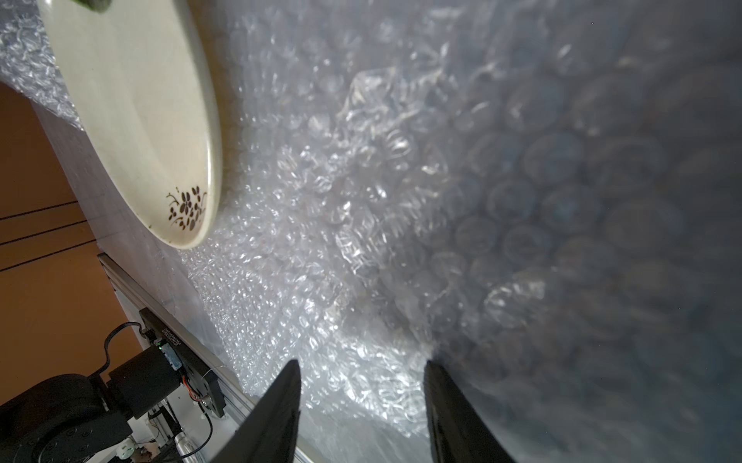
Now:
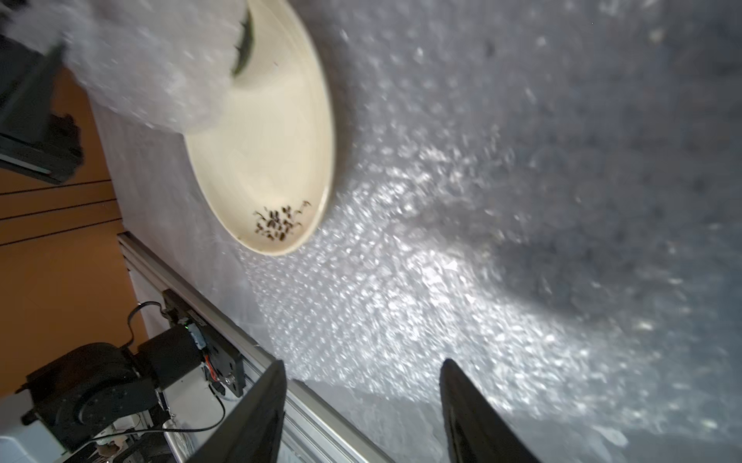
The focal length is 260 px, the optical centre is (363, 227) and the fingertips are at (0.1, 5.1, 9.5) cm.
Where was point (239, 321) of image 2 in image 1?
[203, 340]
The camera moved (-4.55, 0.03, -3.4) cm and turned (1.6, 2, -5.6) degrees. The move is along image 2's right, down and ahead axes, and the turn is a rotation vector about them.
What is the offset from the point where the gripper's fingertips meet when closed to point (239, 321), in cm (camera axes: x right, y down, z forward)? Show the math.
In image 1: (203, 340)
Lens distortion: small
Corrected for the turn = (203, 340) rotated by (-1.6, -2, 5.6) degrees = (177, 334)
Shift in x = 177 - 239 = -62 px
Pixels from centre = 177 - 363 = -186 px
Depth = (focal length · move right - pixels from centre · move ahead) / shift = (260 · (-4.55) - (-186) · (-3.4)) / (-62) = (-1183 - 632.4) / (-62) = -1815.4 / (-62) = 29.3 cm
Right of the camera ≈ -14.0 cm
Down from the camera ≈ 9.9 cm
From the fingertips = (right, down, depth) - fingertips = (-14.0, 9.9, 29.3) - (0.1, 5.1, 9.5) = (-14.1, 4.8, 19.8) cm
If I closed now, would that point be between the fingertips? no
